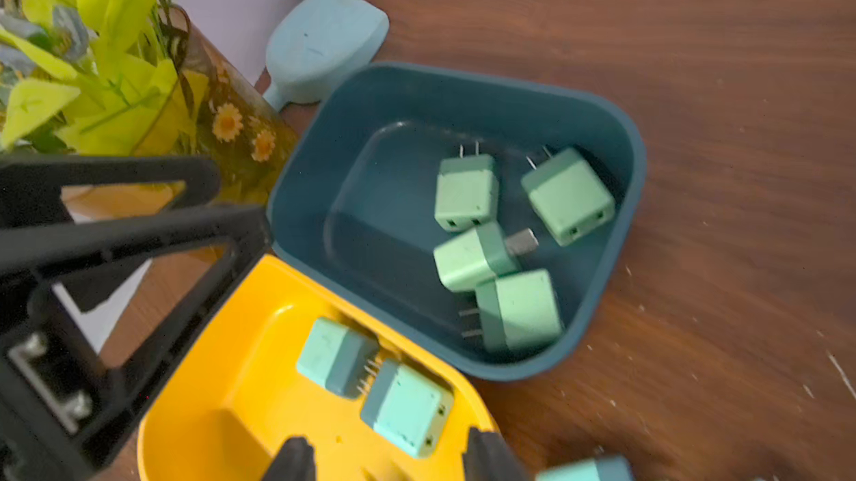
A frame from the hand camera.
Q1. Judging by the photo, is the yellow tray at (236,398) more to the left or more to the right than the mint green plug at (569,196)?
A1. Left

Q2. If the blue bin at (350,210) is moved to line up with the still gripper, must that move be to the right?
A2. Yes

Q3. If the blue bin at (350,210) were slid to the yellow tray at (236,398), which way would it move in the image, down or up?
A3. Down

